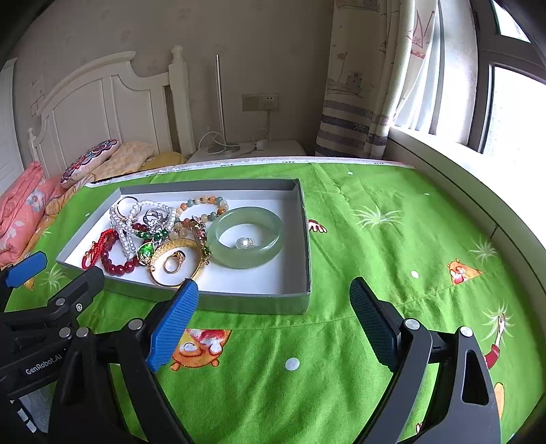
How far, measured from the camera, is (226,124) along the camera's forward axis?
0.928 m

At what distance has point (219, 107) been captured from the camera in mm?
820

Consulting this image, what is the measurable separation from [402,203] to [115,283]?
1.210 ft

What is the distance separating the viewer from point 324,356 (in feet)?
0.409

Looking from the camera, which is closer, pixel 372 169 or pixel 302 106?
pixel 372 169

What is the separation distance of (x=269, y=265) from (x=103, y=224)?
0.254 metres

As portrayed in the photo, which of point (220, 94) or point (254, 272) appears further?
point (220, 94)

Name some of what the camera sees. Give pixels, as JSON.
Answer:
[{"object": "pale green jade bangle", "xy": [246, 236]}, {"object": "curtained window", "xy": [512, 113]}]

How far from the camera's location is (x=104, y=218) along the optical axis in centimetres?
23.9

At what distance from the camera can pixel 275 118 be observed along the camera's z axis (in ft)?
3.058

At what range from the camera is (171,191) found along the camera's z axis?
0.279 metres

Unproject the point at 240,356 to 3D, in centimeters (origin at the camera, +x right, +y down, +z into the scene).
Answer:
(-2.4, 9.1, 12.6)

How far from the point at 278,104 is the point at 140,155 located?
710 mm

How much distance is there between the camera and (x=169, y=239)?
0.210m

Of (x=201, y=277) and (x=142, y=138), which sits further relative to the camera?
(x=142, y=138)

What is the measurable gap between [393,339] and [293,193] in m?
0.226

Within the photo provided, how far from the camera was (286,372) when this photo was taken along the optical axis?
0.384 feet

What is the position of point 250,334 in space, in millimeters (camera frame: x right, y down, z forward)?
(-18, 80, 140)
